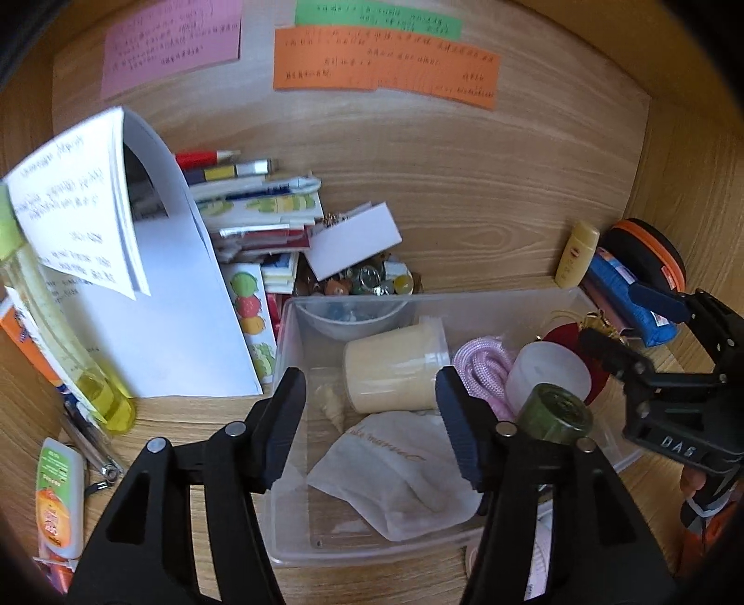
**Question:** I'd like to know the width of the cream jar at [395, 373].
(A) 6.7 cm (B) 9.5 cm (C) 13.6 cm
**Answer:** A

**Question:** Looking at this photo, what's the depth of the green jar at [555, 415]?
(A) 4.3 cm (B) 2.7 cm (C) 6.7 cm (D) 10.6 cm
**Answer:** D

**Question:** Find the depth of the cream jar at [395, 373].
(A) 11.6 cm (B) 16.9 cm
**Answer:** B

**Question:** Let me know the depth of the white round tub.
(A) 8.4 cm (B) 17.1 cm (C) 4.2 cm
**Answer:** B

